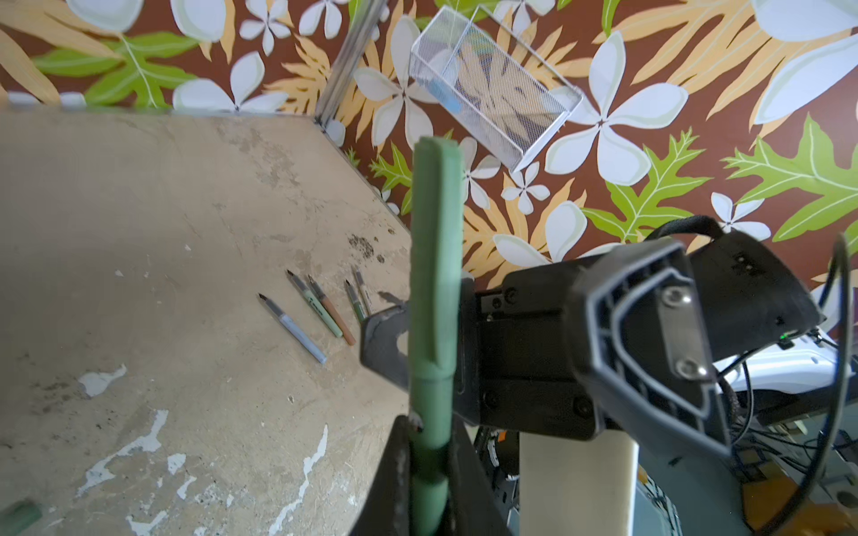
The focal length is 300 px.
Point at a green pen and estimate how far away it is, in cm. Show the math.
Position in the image: (308, 295)
Opposite edges: (289, 270), (340, 336)
Apparent span = √((340 - 289)² + (336 - 270)²) = 83 px
Actual span ≈ 12.0 cm
Distance from the camera = focal length · actual span / apparent span = 300 · 12.0 / 83 = 43.4 cm
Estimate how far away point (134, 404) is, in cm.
27.8
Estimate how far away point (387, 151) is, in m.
0.760
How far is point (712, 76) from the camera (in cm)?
45.7
